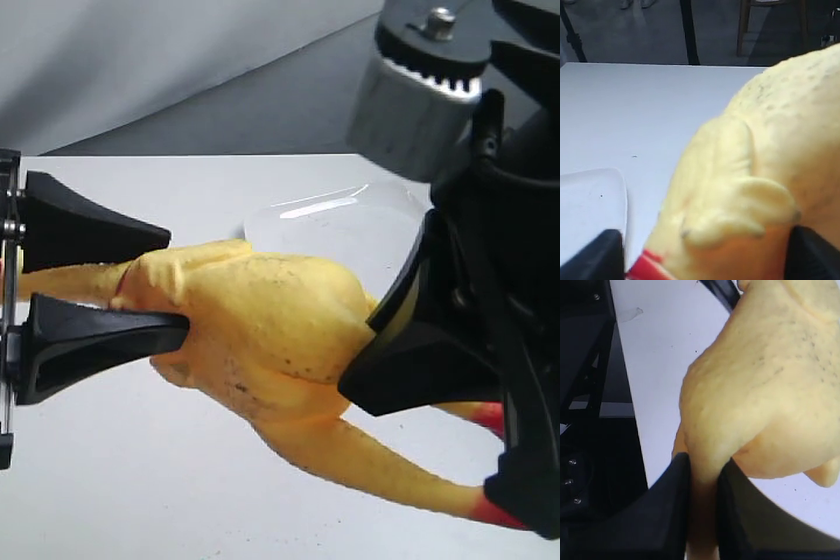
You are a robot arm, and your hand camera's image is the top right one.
Q: Please report the up or down distance, in the wrist camera image, between the gripper's pointing line and the chicken located at (829, 154). (in cm) Reply in plain English.
A: Offset is 3.5 cm up.
Q: how far till the fingertips are even with the chicken located at (829, 154)
(in cm) Reply in plain English.
A: Looks like 1.1 cm.
Q: How far do the fingertips need to slide left or right to match up with the chicken located at (829, 154) (cm)? Reply in plain English.
A: I'd say 3.7 cm right.
